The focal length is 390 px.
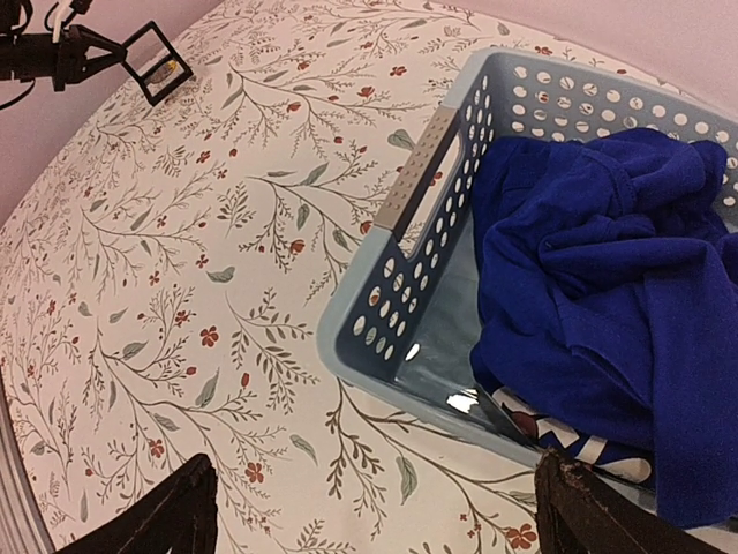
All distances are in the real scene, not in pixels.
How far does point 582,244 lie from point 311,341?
0.558ft

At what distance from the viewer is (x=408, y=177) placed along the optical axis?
0.583 ft

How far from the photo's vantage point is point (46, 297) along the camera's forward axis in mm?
355

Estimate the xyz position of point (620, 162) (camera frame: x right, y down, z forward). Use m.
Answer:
(0.130, -0.058, 0.170)

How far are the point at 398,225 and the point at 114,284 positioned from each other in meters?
0.30

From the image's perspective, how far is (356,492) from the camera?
0.20m

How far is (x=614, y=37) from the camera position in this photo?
0.956ft

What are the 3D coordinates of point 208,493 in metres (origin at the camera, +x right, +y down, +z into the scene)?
(-0.043, 0.058, 0.087)

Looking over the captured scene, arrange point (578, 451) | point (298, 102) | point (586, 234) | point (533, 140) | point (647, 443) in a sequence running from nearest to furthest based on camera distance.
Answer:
1. point (647, 443)
2. point (578, 451)
3. point (586, 234)
4. point (533, 140)
5. point (298, 102)

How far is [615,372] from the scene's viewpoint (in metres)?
0.11

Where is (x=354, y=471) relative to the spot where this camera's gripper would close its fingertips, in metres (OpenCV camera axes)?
(-0.011, 0.060, 0.113)

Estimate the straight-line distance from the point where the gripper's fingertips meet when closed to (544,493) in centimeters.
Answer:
4.5

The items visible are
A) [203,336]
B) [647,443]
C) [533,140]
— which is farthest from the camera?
[203,336]

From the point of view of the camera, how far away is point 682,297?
115mm

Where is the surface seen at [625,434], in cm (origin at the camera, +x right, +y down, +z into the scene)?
(8.6, 5.4, 10.6)

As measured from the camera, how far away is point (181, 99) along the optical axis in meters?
0.44

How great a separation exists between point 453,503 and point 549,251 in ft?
0.46

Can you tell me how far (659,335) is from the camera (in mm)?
114

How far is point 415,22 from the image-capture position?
15.02 inches

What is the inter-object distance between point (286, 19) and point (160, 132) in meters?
0.24

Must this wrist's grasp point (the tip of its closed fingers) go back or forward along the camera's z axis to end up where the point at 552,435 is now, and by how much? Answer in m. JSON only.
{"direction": "forward", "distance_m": 0.036}

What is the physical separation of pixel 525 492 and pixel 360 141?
0.28 meters

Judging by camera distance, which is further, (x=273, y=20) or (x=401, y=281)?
(x=273, y=20)

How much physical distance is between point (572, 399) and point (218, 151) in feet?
1.21

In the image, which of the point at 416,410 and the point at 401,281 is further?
the point at 401,281

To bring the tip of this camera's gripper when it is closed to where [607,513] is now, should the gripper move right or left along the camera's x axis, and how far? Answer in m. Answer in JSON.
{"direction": "right", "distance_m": 0.045}

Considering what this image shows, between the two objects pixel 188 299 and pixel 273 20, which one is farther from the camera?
pixel 273 20
